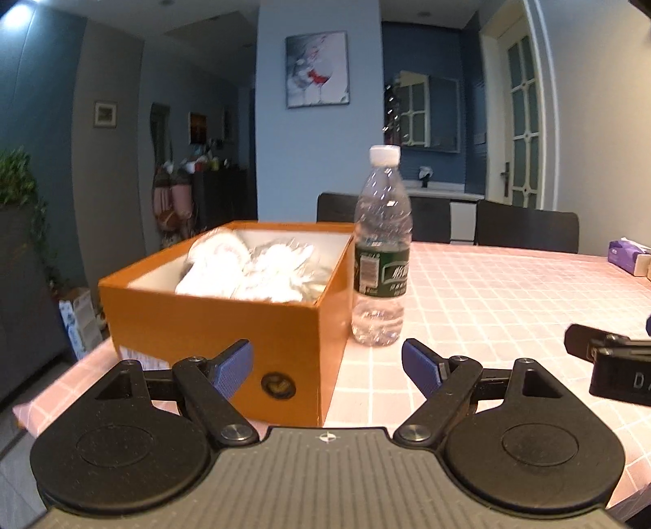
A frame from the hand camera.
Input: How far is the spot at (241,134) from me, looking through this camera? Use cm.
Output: 345 cm
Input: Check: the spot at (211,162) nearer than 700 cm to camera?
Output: yes
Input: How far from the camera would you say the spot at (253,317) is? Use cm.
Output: 19 cm
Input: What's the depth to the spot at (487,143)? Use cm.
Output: 179 cm
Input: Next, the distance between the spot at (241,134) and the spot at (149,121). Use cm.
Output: 156 cm
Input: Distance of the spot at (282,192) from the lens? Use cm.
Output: 204 cm
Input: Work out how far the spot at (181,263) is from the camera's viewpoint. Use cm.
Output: 35 cm
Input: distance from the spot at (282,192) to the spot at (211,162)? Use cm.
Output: 132 cm
